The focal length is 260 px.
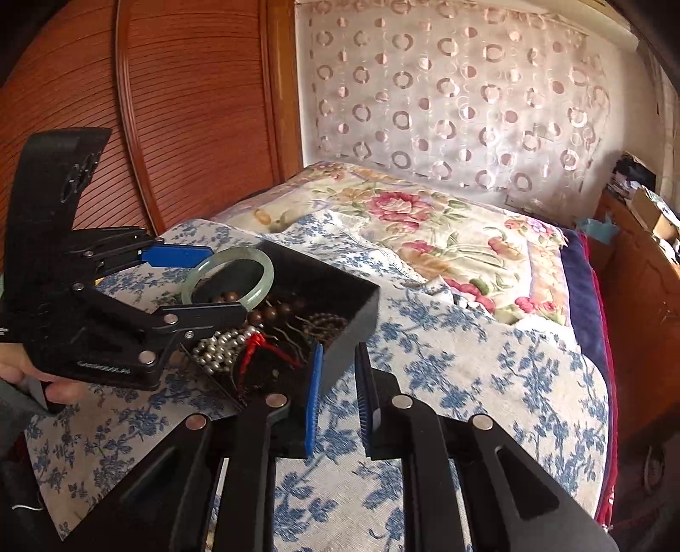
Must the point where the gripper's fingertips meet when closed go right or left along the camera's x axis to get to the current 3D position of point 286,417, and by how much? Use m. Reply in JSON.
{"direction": "left", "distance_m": 0.017}

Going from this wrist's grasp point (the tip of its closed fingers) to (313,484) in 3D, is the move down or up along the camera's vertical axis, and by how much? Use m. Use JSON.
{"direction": "down", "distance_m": 0.095}

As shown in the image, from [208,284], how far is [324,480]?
0.180m

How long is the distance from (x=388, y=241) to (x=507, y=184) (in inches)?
54.10

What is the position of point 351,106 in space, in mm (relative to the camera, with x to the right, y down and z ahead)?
(98, -1410, 1701)

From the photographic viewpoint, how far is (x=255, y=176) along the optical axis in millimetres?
1157

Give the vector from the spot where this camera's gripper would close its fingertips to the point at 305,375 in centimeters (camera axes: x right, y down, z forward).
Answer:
(-1.3, -0.4, -3.8)

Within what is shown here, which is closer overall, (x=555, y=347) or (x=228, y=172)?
(x=555, y=347)

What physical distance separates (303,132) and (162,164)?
1652mm

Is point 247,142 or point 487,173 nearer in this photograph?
point 247,142

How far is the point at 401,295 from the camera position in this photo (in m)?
0.263

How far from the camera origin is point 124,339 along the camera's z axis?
84 millimetres

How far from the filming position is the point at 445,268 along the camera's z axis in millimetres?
721

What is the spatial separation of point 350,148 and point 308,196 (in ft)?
3.873

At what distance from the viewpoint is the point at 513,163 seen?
137.8 centimetres

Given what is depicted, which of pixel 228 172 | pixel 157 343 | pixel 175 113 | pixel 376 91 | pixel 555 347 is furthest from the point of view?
pixel 376 91

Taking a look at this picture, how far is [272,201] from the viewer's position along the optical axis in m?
0.973

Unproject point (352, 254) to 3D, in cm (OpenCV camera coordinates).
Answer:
(3.7, -8.7, 70.8)

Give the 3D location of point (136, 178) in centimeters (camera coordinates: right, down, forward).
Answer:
(-71.0, -37.8, 65.4)

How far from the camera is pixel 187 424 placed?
6.0cm

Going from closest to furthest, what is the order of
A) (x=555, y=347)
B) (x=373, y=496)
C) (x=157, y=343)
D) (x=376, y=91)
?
(x=157, y=343), (x=373, y=496), (x=555, y=347), (x=376, y=91)

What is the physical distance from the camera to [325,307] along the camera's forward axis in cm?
23.6

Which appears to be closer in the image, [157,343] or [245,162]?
[157,343]

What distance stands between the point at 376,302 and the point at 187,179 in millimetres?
988

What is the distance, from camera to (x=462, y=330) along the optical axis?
0.742ft

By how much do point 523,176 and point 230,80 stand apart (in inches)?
73.46

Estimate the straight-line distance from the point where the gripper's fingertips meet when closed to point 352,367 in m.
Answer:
0.082
